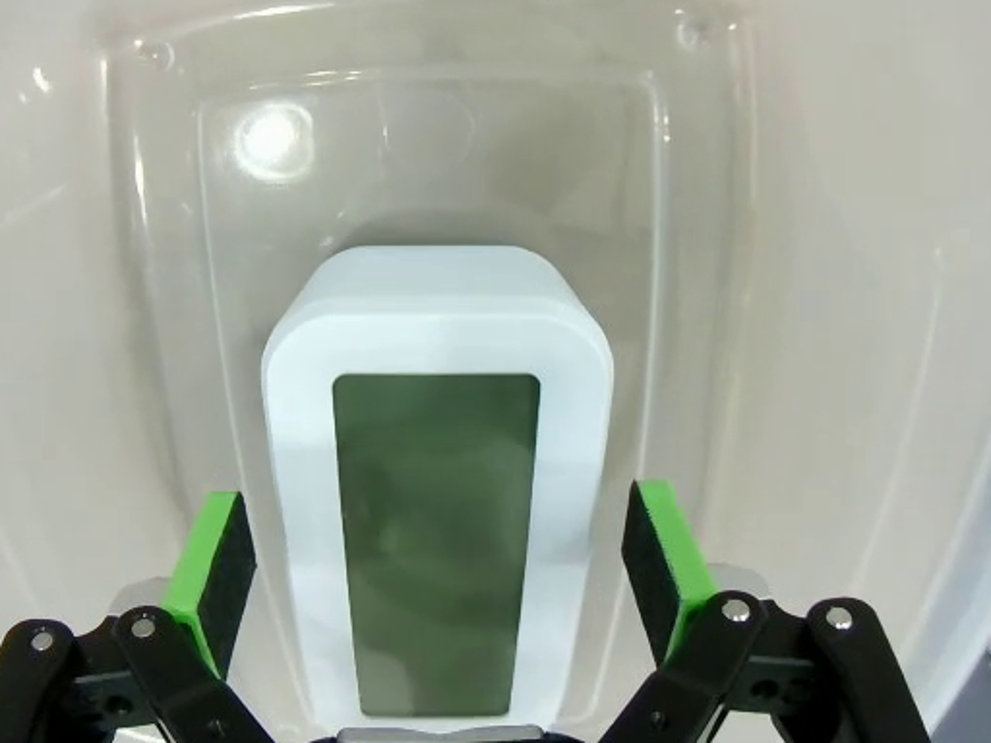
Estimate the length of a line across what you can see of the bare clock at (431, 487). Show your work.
Physical size ≈ 6.6 cm
Edges: (277, 487), (595, 487)
Apparent size = 595 - 277 = 318 px
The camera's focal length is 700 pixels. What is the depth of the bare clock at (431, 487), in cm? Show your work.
Depth = focal length × physical size / apparent size = 700 × 6.6 / 318 = 14.5 cm
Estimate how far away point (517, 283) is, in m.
0.144
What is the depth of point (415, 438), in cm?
13.8
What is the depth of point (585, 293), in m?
0.175
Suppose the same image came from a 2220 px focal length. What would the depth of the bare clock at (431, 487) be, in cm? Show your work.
Depth = focal length × physical size / apparent size = 2220 × 6.6 / 318 = 46.1 cm
